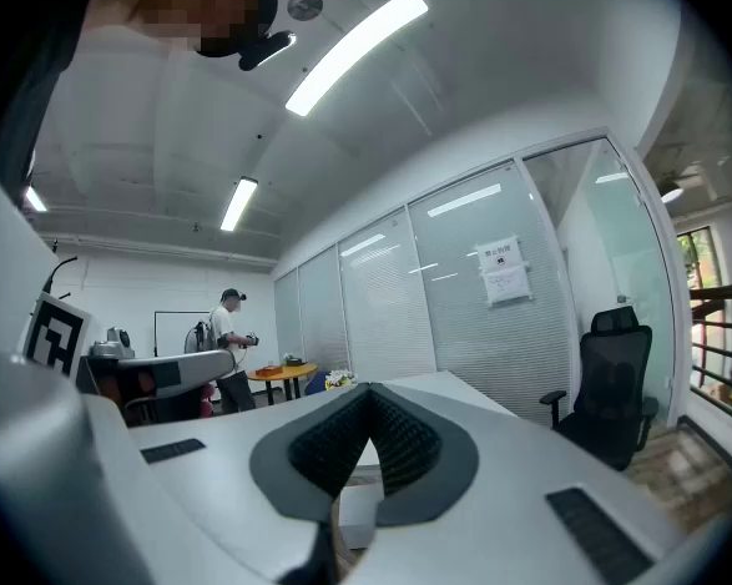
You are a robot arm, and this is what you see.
What's the depth to pixel (364, 227)? Measure in feet. Roughly is fine.

8 feet

Between pixel (480, 260) and pixel (253, 362), how far is it? Measure in feet. Roughly is fine.

14 feet

How long would a straight line from pixel (510, 177) to pixel (364, 227) be? Measure in feet. Roughly is fine.

5 feet

